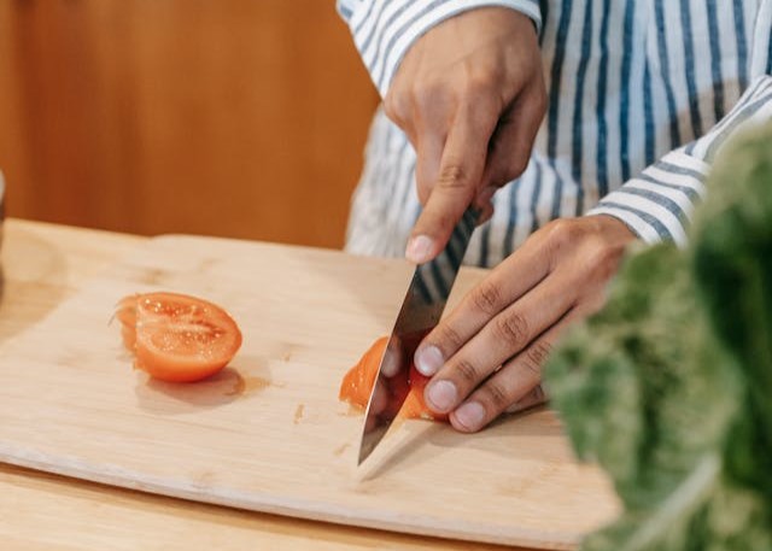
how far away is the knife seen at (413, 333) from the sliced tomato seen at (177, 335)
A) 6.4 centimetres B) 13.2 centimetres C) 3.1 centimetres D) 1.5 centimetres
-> B
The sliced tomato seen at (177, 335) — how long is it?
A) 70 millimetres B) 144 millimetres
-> A
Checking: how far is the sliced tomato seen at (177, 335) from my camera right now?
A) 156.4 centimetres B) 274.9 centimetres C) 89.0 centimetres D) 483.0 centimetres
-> C
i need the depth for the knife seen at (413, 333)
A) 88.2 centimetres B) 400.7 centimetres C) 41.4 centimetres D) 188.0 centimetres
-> A
